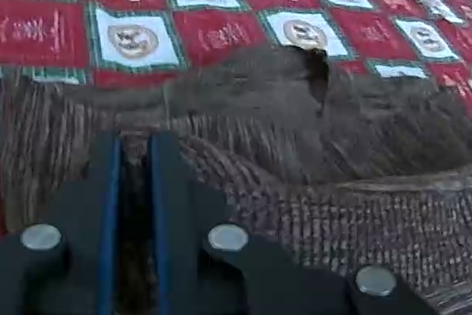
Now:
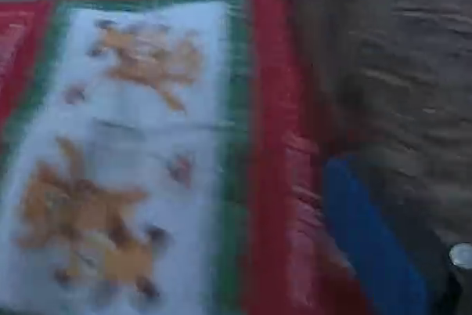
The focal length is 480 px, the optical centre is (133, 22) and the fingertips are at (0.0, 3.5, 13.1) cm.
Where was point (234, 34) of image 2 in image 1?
out of view
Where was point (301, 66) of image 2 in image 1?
[0, 233]
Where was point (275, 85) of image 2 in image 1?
out of view
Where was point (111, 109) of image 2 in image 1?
out of view
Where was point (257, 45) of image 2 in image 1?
out of view
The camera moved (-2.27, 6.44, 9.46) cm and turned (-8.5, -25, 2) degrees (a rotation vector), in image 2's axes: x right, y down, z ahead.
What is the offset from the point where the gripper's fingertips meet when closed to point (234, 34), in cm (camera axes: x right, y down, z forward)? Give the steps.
Match in image 1: out of view, so can't triangulate
Depth ≈ 20.3 cm
Right of the camera = (x − centre x) × depth ÷ focal length = (234 − 133) × 20.3 ÷ 480 = 4.3 cm
Down from the camera = (y − centre y) × depth ÷ focal length = (34 − 22) × 20.3 ÷ 480 = 0.5 cm
Offset = (right, down, depth) − fingertips = (4.3, 0.5, 20.3) − (0.0, 3.5, 13.1) = (4.3, -3.0, 7.2) cm
Would the fingertips close on that exact spot? no
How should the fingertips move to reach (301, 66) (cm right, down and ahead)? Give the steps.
Match in image 1: (0, 233)
Lens distortion: too large to triangulate
Depth ≈ 18.3 cm
Right of the camera ≈ 6.7 cm
Down from the camera ≈ 1.7 cm
Offset = (right, down, depth) − fingertips = (6.7, 1.7, 18.3) − (0.0, 3.5, 13.1) = (6.7, -1.8, 5.2) cm
Would the fingertips close on that exact spot? no
